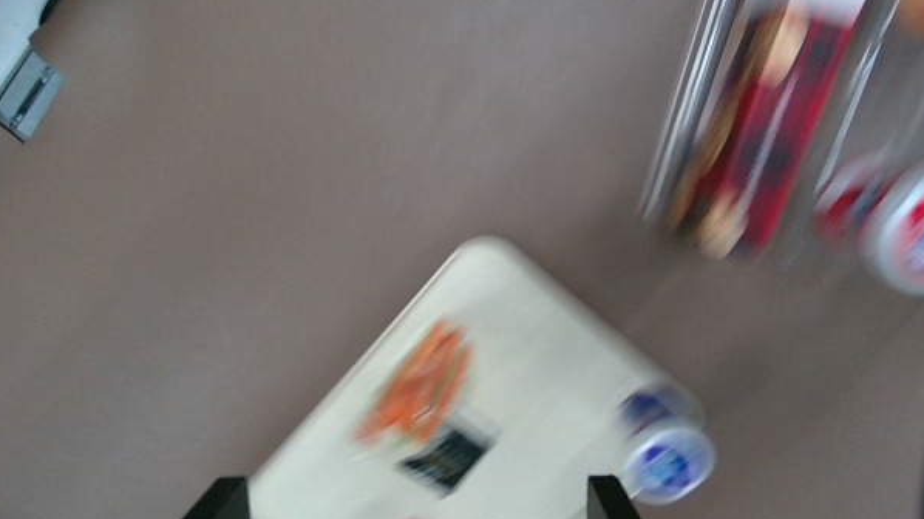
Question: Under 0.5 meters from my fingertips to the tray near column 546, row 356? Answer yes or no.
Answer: Yes.

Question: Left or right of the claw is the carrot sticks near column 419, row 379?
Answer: left

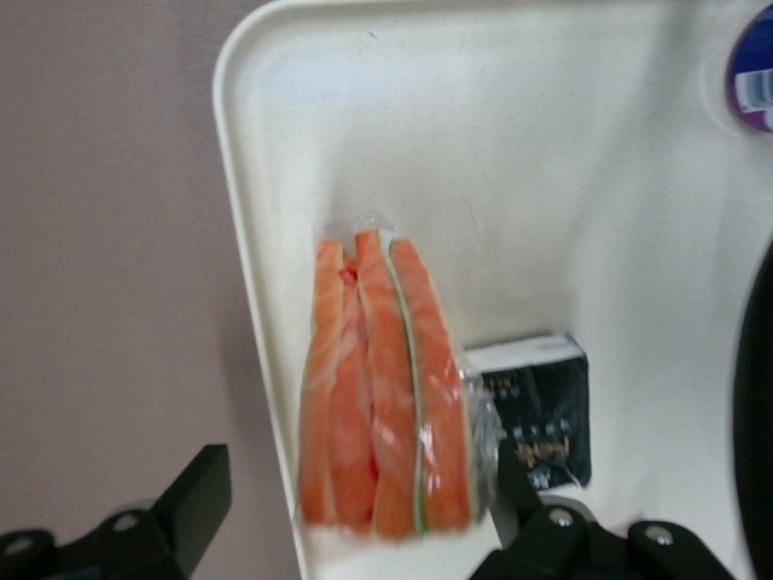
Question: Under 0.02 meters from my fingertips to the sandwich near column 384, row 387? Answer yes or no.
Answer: No.

